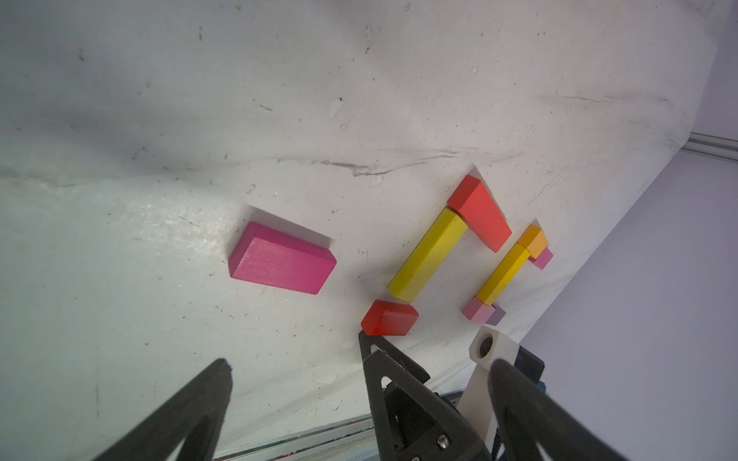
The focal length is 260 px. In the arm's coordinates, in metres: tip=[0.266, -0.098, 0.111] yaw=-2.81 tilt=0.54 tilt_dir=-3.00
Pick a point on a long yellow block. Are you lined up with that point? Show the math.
Long yellow block: pixel (427, 253)
Going straight down, the gripper lands at: (293, 250)
Offset right in the image ≈ 0.114 m
Offset up in the image ≈ -0.049 m
Image right, in the arm's axes = (cos(yaw), sin(yaw)) = (cos(-2.81), sin(-2.81)) = (-0.946, -0.326)
Image up, in the arm's axes = (-sin(yaw), cos(yaw)) = (0.326, -0.946)
Move = offset right · image right + offset up · image up = 0.114 · (-0.946, -0.326) + (-0.049) · (0.326, -0.946) = (-0.124, 0.009) m
Target = tip + move = (0.266, -0.098) + (-0.124, 0.009) = (0.142, -0.089) m
Length of the move = √((-0.124)² + 0.009²) = 0.124 m
Lined up (within 0.02 m)? 0.124 ≥ 0.02, so no
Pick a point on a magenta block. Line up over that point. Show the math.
Magenta block: pixel (281, 259)
Going straight down, the gripper lands at: (293, 250)
Offset right in the image ≈ -0.007 m
Offset up in the image ≈ -0.003 m
Image right, in the arm's axes = (cos(yaw), sin(yaw)) = (cos(-2.81), sin(-2.81)) = (-0.946, -0.326)
Image up, in the arm's axes = (-sin(yaw), cos(yaw)) = (0.326, -0.946)
Move = offset right · image right + offset up · image up = -0.007 · (-0.946, -0.326) + (-0.003) · (0.326, -0.946) = (0.006, 0.005) m
Target = tip + move = (0.266, -0.098) + (0.006, 0.005) = (0.272, -0.093) m
Length of the move = √(0.006² + 0.005²) = 0.008 m
Lined up before the move (within 0.02 m)? 0.008 < 0.02, so yes
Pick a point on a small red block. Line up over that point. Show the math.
Small red block: pixel (389, 318)
Going straight down, the gripper lands at: (293, 250)
Offset right in the image ≈ 0.080 m
Offset up in the image ≈ -0.110 m
Image right, in the arm's axes = (cos(yaw), sin(yaw)) = (cos(-2.81), sin(-2.81)) = (-0.946, -0.326)
Image up, in the arm's axes = (-sin(yaw), cos(yaw)) = (0.326, -0.946)
Move = offset right · image right + offset up · image up = 0.080 · (-0.946, -0.326) + (-0.110) · (0.326, -0.946) = (-0.112, 0.078) m
Target = tip + move = (0.266, -0.098) + (-0.112, 0.078) = (0.154, -0.020) m
Length of the move = √((-0.112)² + 0.078²) = 0.136 m
Lined up before the move (within 0.02 m)? 0.136 ≥ 0.02, so no
